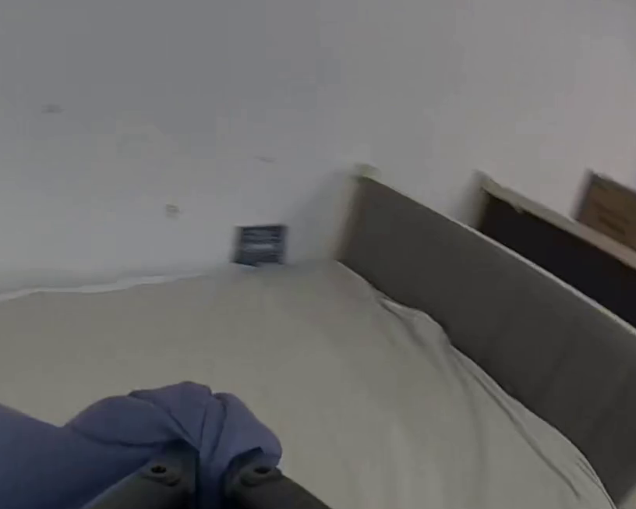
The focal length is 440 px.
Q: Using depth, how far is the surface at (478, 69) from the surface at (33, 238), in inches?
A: Straight line: 70 in.
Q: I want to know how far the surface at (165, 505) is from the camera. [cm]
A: Its depth is about 7 cm.
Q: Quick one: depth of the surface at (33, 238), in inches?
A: It's about 37 in away.
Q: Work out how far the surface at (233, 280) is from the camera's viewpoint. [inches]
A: Approximately 50 in.
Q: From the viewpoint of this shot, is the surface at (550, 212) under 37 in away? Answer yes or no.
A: no
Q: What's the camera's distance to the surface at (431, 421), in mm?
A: 870 mm, roughly.
